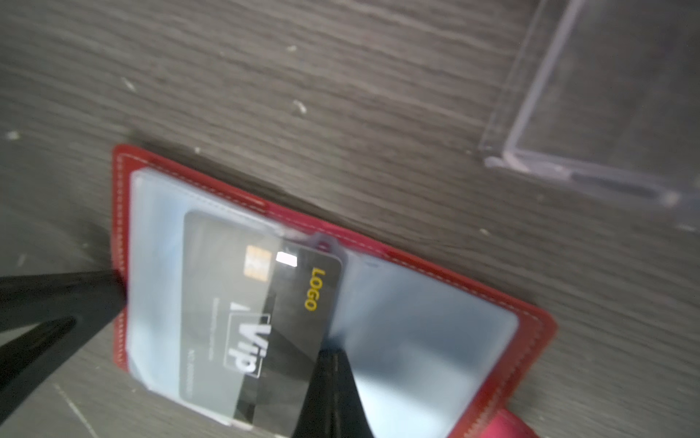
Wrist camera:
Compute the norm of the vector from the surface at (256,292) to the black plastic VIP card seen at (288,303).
1.2 cm

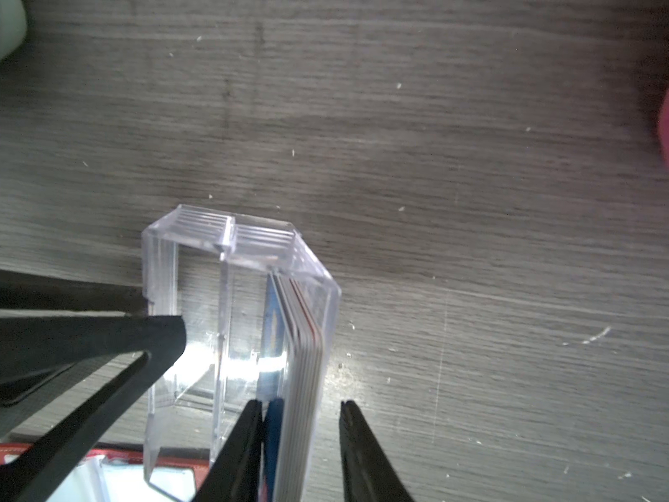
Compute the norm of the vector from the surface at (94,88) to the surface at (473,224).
18.2 cm

